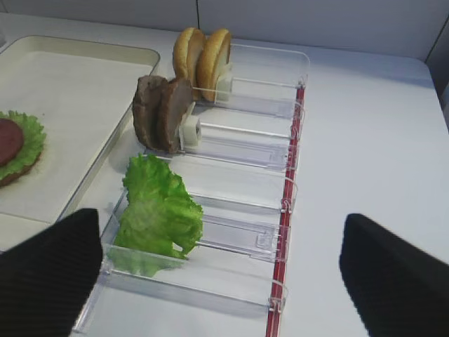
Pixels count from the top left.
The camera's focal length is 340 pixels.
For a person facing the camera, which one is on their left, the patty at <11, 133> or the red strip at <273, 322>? the red strip
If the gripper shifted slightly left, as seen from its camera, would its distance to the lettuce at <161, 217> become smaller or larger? smaller
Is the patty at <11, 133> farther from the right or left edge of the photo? right
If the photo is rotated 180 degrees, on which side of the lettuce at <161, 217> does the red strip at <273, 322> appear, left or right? left
